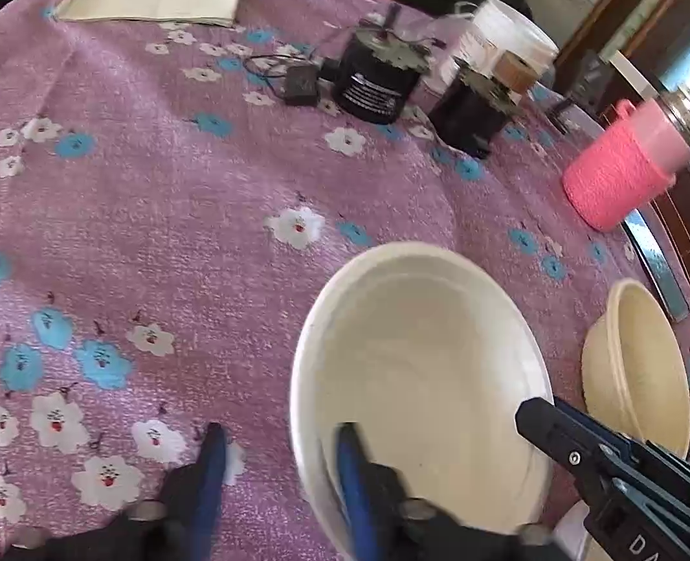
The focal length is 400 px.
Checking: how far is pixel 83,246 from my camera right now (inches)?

6.0 inches

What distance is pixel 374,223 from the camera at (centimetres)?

22.1 centimetres

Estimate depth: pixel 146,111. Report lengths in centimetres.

20.8 centimetres

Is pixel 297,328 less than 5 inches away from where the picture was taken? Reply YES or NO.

NO

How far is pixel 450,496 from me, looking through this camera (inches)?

5.4 inches

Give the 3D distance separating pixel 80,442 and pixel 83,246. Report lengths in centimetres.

8.9 centimetres

